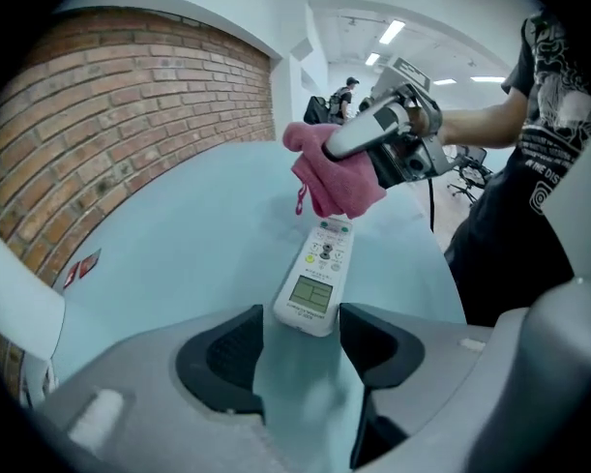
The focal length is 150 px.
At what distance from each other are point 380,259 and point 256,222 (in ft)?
0.546

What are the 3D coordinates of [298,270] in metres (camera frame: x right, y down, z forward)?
(0.003, 0.032, 0.136)

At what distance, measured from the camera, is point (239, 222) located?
203 mm

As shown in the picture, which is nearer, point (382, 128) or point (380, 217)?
point (382, 128)

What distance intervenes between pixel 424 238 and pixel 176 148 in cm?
83.0

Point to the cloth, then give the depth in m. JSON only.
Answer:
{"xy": [331, 179], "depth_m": 0.121}

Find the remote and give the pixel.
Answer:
(318,276)

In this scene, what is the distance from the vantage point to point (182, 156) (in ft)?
1.628

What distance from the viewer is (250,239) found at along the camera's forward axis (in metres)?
0.180

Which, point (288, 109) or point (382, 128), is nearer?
point (382, 128)

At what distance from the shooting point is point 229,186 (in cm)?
29.2

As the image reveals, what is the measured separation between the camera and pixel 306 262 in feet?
0.464

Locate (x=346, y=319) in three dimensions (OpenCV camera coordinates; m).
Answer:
(0.031, 0.052, 0.080)

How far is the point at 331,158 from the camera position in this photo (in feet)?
0.401

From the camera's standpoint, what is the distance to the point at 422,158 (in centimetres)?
11.8

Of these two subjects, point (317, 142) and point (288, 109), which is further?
point (288, 109)

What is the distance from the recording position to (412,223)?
191 millimetres

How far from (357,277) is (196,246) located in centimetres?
19.9

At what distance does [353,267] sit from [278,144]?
0.625m
